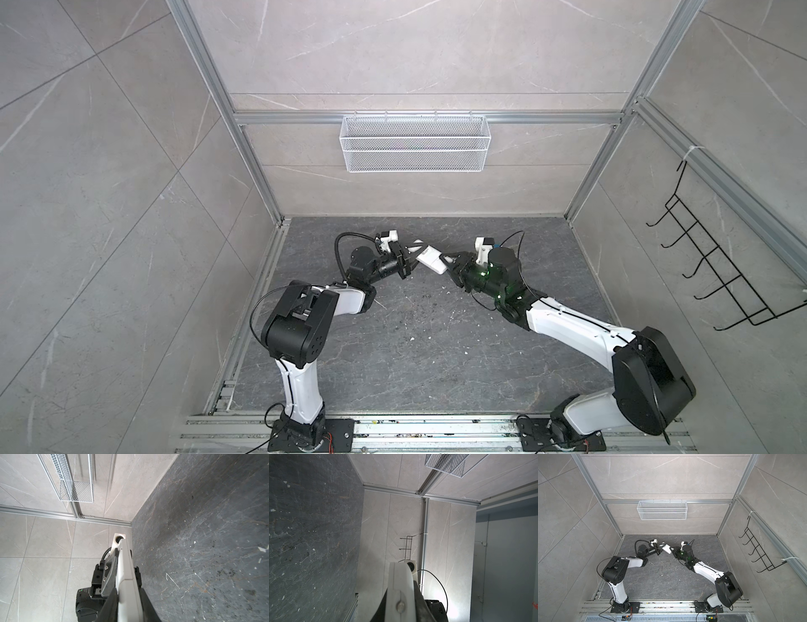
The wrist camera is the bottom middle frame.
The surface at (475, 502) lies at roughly 808 millimeters from the camera.
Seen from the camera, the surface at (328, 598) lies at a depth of 338 millimeters.
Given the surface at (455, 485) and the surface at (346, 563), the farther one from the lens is the surface at (455, 485).
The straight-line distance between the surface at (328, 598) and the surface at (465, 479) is 818 millimeters.
